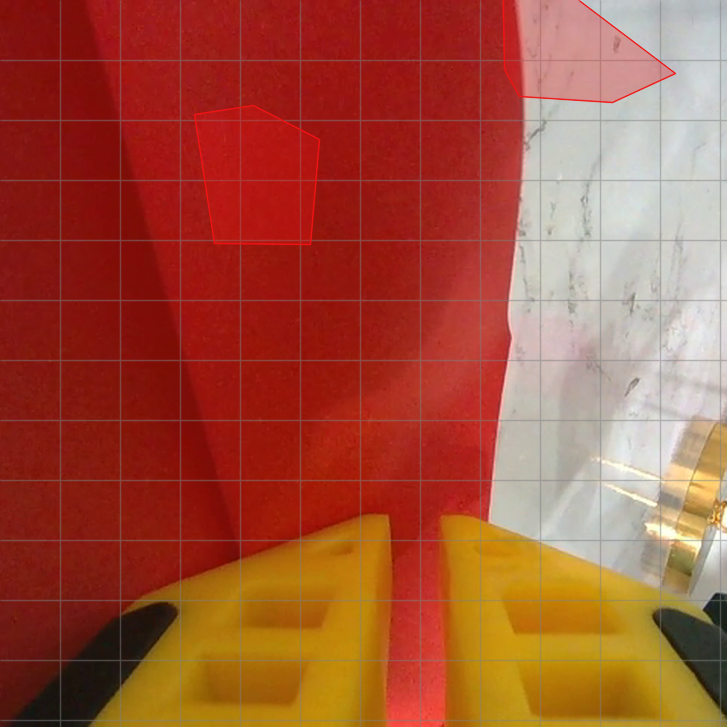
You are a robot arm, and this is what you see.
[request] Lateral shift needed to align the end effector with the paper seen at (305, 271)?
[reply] left: 1.4 centimetres
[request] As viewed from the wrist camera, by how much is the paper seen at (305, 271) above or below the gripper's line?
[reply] up: 4.5 centimetres
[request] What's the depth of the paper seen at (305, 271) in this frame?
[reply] approximately 7.6 centimetres
